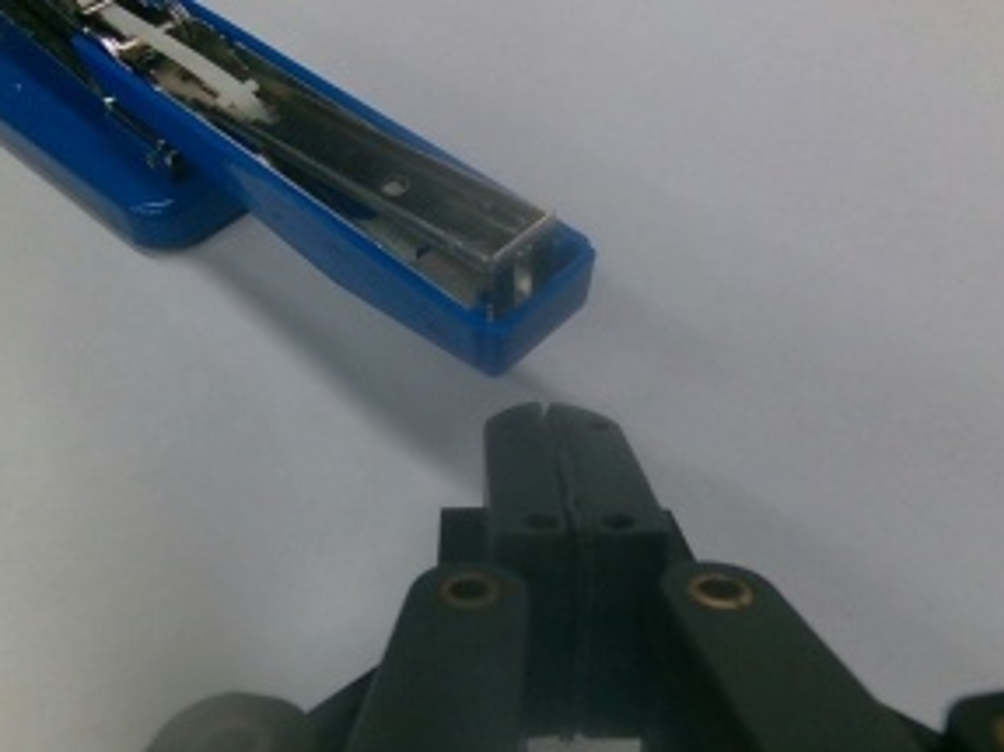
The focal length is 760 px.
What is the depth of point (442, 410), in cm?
13.9
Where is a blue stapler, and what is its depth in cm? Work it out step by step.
Position in the image: (152, 106)
Edges: (170, 248), (282, 58)
Size in pixels = √((282 − 170)² + (248 − 58)²) = 221 px
Physical size ≈ 4.5 cm
Depth = focal length × physical size ÷ size in pixels = 760 × 4.5 ÷ 221 = 15.5 cm
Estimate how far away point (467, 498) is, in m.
0.130
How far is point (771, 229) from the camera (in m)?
0.165
